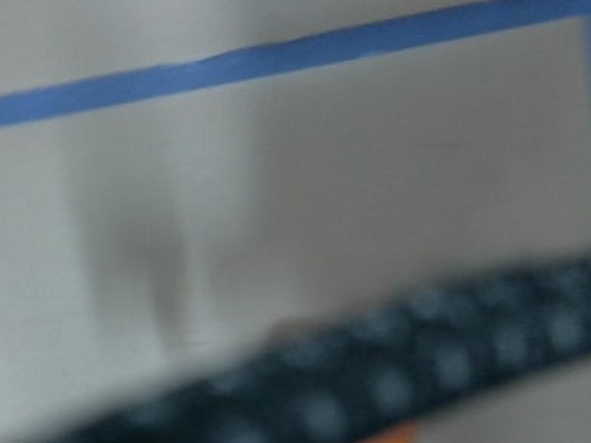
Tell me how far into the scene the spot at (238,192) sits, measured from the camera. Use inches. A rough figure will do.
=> 9
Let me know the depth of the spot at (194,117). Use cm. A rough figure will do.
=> 22
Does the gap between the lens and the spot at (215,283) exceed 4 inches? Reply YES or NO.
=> YES
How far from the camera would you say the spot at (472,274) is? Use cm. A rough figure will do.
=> 22
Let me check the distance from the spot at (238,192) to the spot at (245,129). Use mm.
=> 20
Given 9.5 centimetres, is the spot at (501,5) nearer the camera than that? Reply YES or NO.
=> NO
